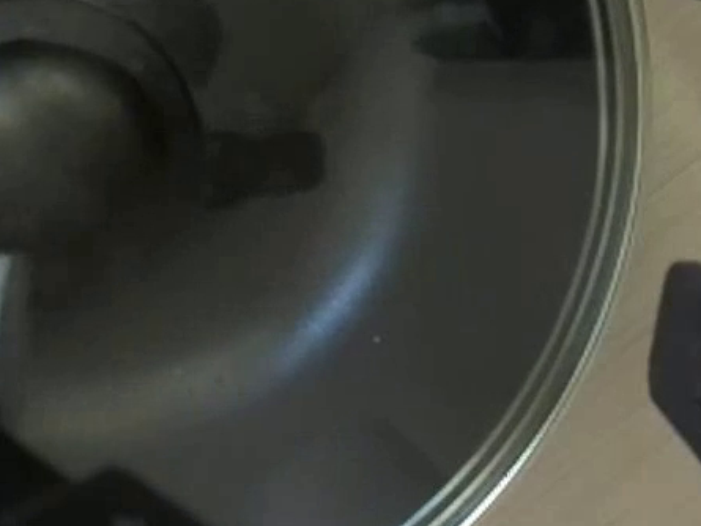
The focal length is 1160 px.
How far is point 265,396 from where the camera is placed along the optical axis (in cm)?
26.2

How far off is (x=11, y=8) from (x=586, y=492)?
0.274 meters

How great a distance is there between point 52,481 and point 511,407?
18.0cm

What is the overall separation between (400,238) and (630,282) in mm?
148

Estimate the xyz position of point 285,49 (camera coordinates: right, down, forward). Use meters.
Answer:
(-0.013, -0.042, 0.227)

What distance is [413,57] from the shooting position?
0.248m

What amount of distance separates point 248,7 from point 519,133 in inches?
2.79

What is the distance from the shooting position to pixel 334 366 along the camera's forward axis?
0.266 meters

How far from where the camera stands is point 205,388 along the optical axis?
256 millimetres

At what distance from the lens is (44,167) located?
0.185m

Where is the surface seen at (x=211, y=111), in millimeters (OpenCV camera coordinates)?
(-26, -29, 220)

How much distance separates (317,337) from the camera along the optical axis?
10.33 inches

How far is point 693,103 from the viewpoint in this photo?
0.379 m

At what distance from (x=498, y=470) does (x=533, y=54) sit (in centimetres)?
9.1

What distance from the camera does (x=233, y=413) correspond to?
10.26 inches

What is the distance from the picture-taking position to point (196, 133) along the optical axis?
0.683ft

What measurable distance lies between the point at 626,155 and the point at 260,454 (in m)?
0.102

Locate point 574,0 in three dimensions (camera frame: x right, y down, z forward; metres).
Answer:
(0.046, -0.055, 0.253)
